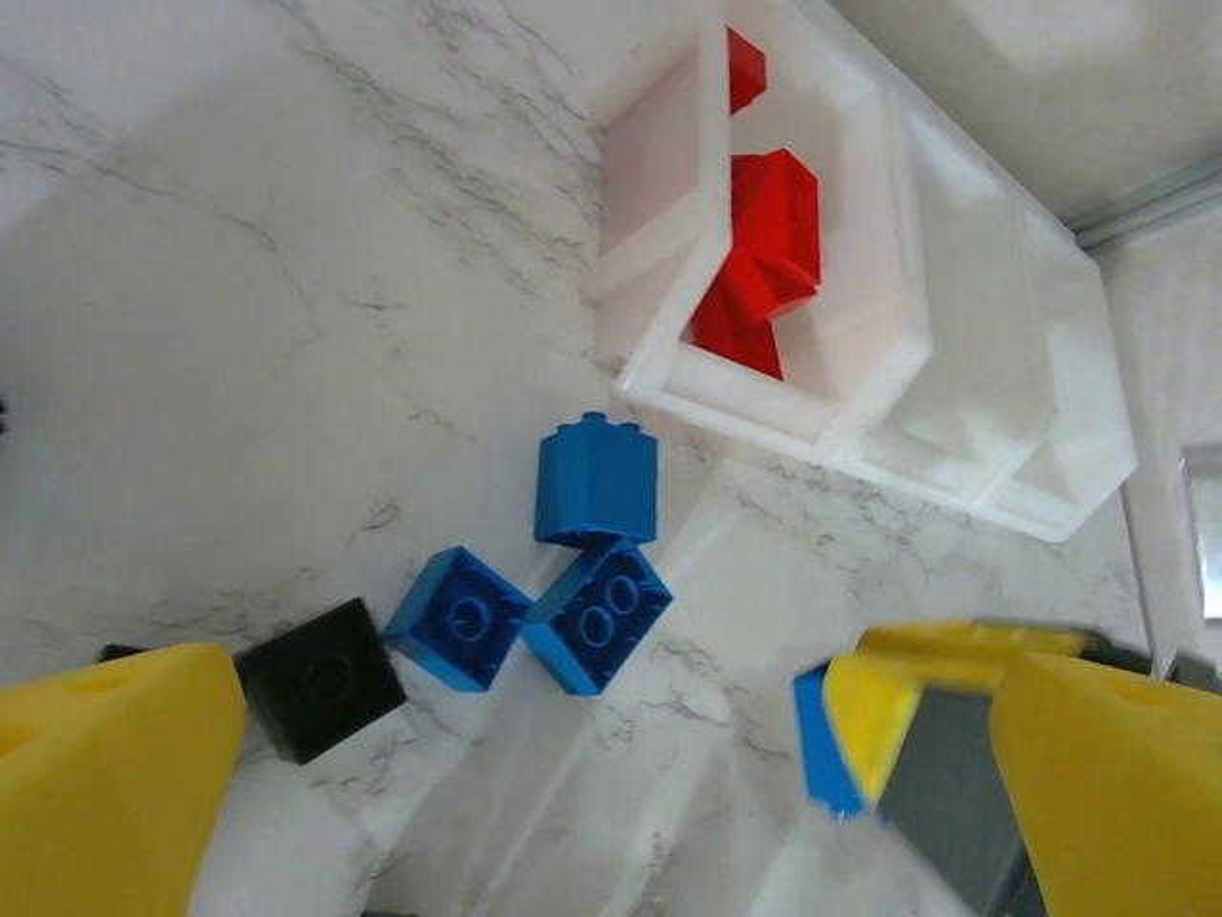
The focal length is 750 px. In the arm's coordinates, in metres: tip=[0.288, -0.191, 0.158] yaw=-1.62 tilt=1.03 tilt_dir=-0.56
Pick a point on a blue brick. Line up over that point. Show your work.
Blue brick: at (604, 602)
Spot straight below the gripper: (303, 696)
Offset right in the image: about 0.096 m
Offset up in the image: about 0.033 m
Image right, in the arm's axes = (cos(yaw), sin(yaw)) = (cos(-1.62), sin(-1.62)) = (-0.049, -0.999)
Image up, in the arm's axes = (-sin(yaw), cos(yaw)) = (0.999, -0.049)
Move = offset right * image right + offset up * image up = 0.096 * (-0.049, -0.999) + 0.033 * (0.999, -0.049) = (0.028, -0.098) m
Goal = tip + move = (0.288, -0.191) + (0.028, -0.098) = (0.316, -0.289) m
Distance to move = sqrt(0.028^2 + (-0.098)^2) = 0.102 m
Already lined up (within 0.02 m)? 0.102 >= 0.02, so no
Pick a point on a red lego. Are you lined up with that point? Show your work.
Red lego: at (749, 65)
Spot straight below the gripper: (303, 696)
Offset right in the image: about 0.129 m
Offset up in the image: about 0.251 m
Image right, in the arm's axes = (cos(yaw), sin(yaw)) = (cos(-1.62), sin(-1.62)) = (-0.049, -0.999)
Image up, in the arm's axes = (-sin(yaw), cos(yaw)) = (0.999, -0.049)
Move = offset right * image right + offset up * image up = 0.129 * (-0.049, -0.999) + 0.251 * (0.999, -0.049) = (0.244, -0.141) m
Goal = tip + move = (0.288, -0.191) + (0.244, -0.141) = (0.532, -0.332) m
Distance to move = sqrt(0.244^2 + (-0.141)^2) = 0.282 m
Lined up (within 0.02 m)? 0.282 >= 0.02, so no
